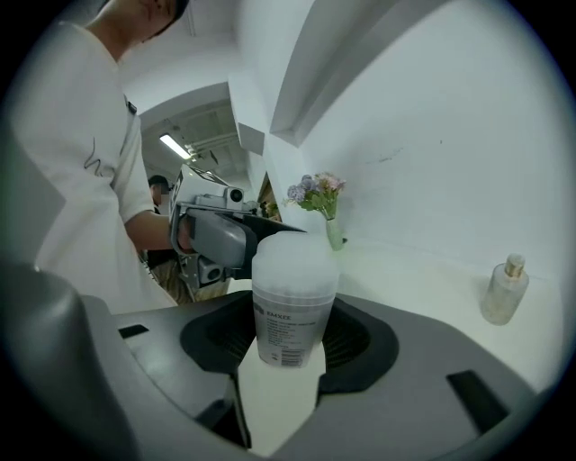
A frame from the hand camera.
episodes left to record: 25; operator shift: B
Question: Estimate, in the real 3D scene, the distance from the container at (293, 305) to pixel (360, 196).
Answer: 55cm.

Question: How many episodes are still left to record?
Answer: 25 episodes

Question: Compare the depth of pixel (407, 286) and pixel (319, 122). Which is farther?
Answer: Pixel (319, 122).

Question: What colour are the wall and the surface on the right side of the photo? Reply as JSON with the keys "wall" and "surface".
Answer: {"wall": "white", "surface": "white"}

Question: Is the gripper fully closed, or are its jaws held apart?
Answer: The jaws are held apart, with something between them.

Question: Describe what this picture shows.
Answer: A gripper's jaws are around a white tub with printed text, while a person in a white shirt stands to the left and flowers and a small bottle sit on a white surface.

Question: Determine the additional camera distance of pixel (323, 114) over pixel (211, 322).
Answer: 45cm.

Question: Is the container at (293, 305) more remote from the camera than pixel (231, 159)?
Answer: No.

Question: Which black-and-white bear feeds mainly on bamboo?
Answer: The giant panda feeds mainly on bamboo.

